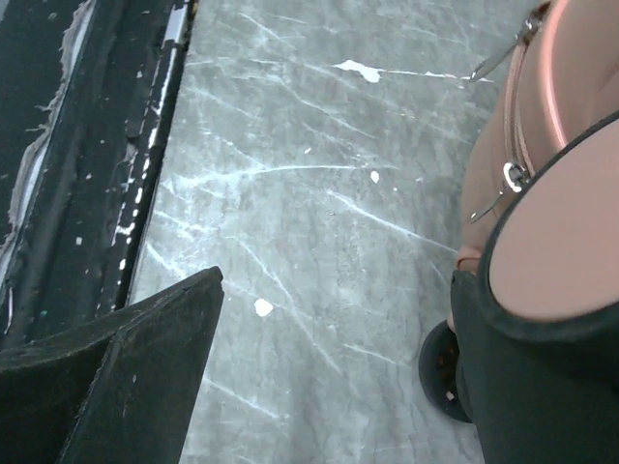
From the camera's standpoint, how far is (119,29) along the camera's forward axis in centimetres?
30.2

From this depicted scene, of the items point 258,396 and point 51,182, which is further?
point 51,182

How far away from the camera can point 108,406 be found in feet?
0.275

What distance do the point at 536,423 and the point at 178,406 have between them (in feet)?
0.288

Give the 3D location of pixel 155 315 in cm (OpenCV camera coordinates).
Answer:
(-3.6, 2.0, 10.4)

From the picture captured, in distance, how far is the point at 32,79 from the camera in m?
0.286

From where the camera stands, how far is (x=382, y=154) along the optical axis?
272 mm

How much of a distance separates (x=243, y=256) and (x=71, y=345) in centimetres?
16.5

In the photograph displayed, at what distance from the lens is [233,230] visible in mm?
256

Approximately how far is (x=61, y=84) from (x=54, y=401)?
275mm

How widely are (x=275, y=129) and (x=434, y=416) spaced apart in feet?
0.651

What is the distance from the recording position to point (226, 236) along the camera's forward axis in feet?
0.837

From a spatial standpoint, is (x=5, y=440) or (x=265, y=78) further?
(x=265, y=78)

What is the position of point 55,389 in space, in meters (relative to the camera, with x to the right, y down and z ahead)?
(-0.040, 0.025, 0.070)

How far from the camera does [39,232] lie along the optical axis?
0.837 feet

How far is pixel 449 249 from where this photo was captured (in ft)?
0.823

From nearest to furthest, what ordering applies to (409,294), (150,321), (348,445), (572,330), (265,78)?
(572,330) < (150,321) < (348,445) < (409,294) < (265,78)
